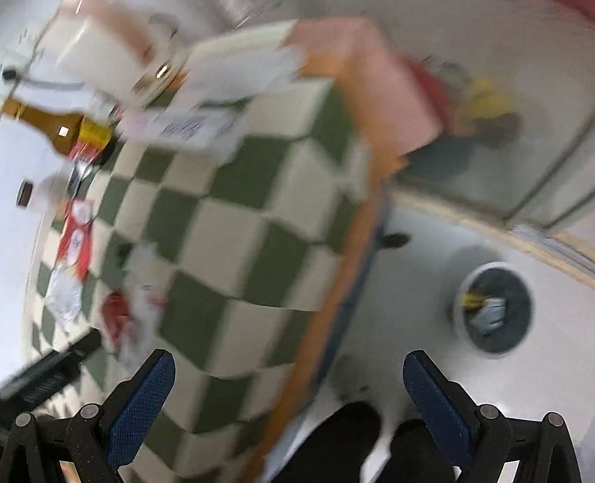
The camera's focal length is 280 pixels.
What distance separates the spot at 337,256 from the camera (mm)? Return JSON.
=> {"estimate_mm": 341}
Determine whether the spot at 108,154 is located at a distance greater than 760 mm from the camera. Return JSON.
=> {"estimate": false}
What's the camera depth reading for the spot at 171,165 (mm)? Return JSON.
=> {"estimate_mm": 299}
